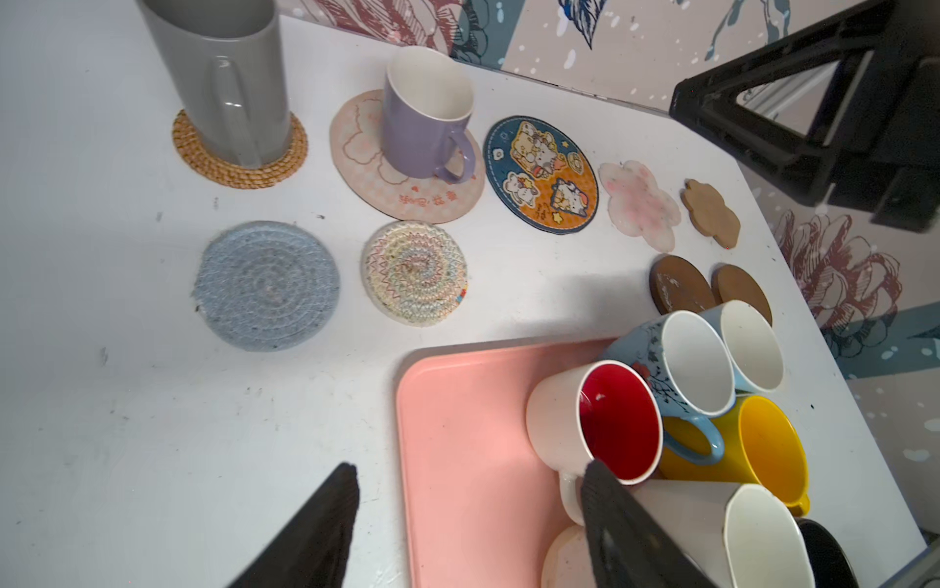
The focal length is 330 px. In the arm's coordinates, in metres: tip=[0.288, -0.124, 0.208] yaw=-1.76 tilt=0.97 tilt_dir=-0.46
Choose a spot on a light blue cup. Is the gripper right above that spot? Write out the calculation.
Light blue cup: pixel (696, 382)
Spot straight below the gripper: (376, 464)
Error right in the picture ≈ 0.264 m
Error up in the picture ≈ 0.060 m
Picture right, in the arm's axes = (cos(yaw), sin(yaw)) = (cos(-1.76), sin(-1.76)) = (-0.188, -0.982)
Picture up, in the arm's axes = (-sin(yaw), cos(yaw)) = (0.982, -0.188)
Move = error right × picture right + error up × picture up = 0.264 × (-0.188, -0.982) + 0.060 × (0.982, -0.188) = (0.009, -0.271) m
Target = tip + move = (0.288, -0.124) + (0.009, -0.271) = (0.297, -0.395) m
Length of the move = √(0.009² + (-0.271)²) = 0.271 m
Lined up (within 0.02 m)? 0.271 ≥ 0.02, so no
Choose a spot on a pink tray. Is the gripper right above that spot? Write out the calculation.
Pink tray: pixel (484, 513)
Spot straight below the gripper: (376, 464)
Error right in the picture ≈ 0.091 m
Error up in the picture ≈ -0.035 m
Picture right, in the arm's axes = (cos(yaw), sin(yaw)) = (cos(-1.76), sin(-1.76)) = (-0.188, -0.982)
Picture up, in the arm's axes = (-sin(yaw), cos(yaw)) = (0.982, -0.188)
Move = error right × picture right + error up × picture up = 0.091 × (-0.188, -0.982) + (-0.035) × (0.982, -0.188) = (-0.051, -0.083) m
Target = tip + move = (0.288, -0.124) + (-0.051, -0.083) = (0.237, -0.207) m
Length of the move = √((-0.051)² + (-0.083)²) = 0.097 m
Lined up (within 0.02 m)? 0.097 ≥ 0.02, so no
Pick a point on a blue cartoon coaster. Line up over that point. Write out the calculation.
Blue cartoon coaster: pixel (540, 172)
Spot straight below the gripper: (376, 464)
Error right in the picture ≈ 0.179 m
Error up in the picture ≈ 0.332 m
Picture right, in the arm's axes = (cos(yaw), sin(yaw)) = (cos(-1.76), sin(-1.76)) = (-0.188, -0.982)
Picture up, in the arm's axes = (-sin(yaw), cos(yaw)) = (0.982, -0.188)
Move = error right × picture right + error up × picture up = 0.179 × (-0.188, -0.982) + 0.332 × (0.982, -0.188) = (0.292, -0.238) m
Target = tip + move = (0.288, -0.124) + (0.292, -0.238) = (0.580, -0.362) m
Length of the move = √(0.292² + (-0.238)²) = 0.377 m
Already lined up (within 0.02 m)? 0.377 ≥ 0.02, so no
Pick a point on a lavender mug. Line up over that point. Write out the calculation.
Lavender mug: pixel (429, 90)
Spot straight below the gripper: (376, 464)
Error right in the picture ≈ 0.009 m
Error up in the picture ≈ 0.338 m
Picture right, in the arm's axes = (cos(yaw), sin(yaw)) = (cos(-1.76), sin(-1.76)) = (-0.188, -0.982)
Picture up, in the arm's axes = (-sin(yaw), cos(yaw)) = (0.982, -0.188)
Move = error right × picture right + error up × picture up = 0.009 × (-0.188, -0.982) + 0.338 × (0.982, -0.188) = (0.330, -0.072) m
Target = tip + move = (0.288, -0.124) + (0.330, -0.072) = (0.618, -0.196) m
Length of the move = √(0.330² + (-0.072)²) = 0.338 m
Already lined up (within 0.02 m)? 0.338 ≥ 0.02, so no
